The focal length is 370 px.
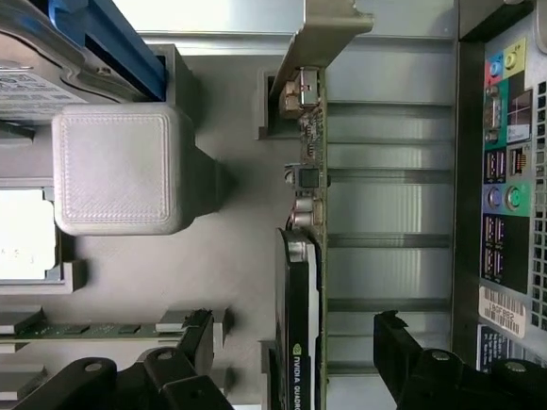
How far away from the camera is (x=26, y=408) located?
0.251 ft

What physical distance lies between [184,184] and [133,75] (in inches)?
3.33

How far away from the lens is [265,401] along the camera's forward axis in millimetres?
190

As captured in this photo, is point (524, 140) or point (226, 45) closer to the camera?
point (524, 140)

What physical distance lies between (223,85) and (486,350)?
0.218 metres

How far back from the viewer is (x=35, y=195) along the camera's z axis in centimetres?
20.5

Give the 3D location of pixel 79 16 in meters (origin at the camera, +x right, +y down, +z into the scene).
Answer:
(-0.051, -0.050, 0.097)

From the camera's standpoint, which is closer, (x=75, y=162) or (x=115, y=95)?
(x=75, y=162)

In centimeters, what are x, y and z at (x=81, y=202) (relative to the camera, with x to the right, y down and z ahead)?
(-4.1, -0.1, 7.9)

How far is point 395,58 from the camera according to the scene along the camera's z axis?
0.226 meters

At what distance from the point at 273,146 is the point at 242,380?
0.143 m

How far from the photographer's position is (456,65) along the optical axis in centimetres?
21.0

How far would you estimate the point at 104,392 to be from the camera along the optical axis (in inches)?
3.58

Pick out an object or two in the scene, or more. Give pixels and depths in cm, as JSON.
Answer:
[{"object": "gpu", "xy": [297, 297], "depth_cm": 14.5}, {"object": "grey block", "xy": [114, 169], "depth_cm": 7.8}]

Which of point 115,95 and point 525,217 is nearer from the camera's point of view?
point 115,95

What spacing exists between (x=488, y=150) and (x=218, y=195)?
0.508 feet

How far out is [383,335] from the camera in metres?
0.133

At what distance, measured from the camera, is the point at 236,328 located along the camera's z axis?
22.4 centimetres
